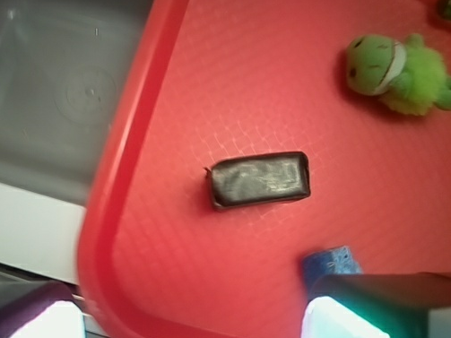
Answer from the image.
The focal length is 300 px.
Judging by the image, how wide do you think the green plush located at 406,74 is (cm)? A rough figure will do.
6

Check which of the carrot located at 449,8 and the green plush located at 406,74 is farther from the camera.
carrot

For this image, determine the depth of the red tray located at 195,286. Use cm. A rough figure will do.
18

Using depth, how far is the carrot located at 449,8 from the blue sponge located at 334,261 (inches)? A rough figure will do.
8

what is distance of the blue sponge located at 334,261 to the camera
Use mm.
158

